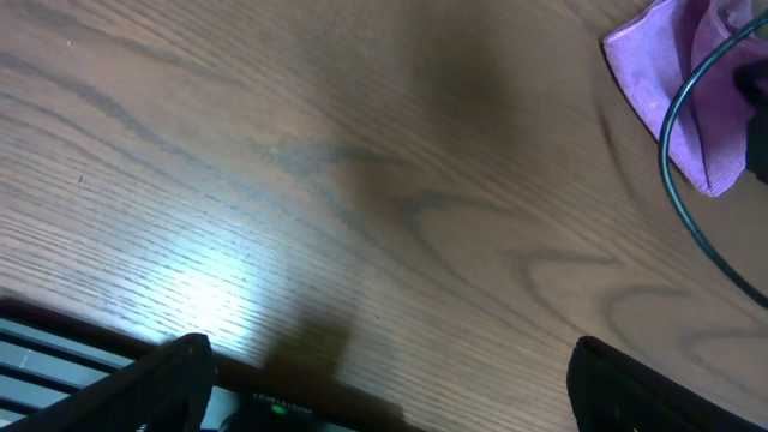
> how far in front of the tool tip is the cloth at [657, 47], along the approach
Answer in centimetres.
31.6 centimetres
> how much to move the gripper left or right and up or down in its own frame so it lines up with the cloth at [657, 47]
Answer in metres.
right by 0.248 metres; up by 0.056 metres
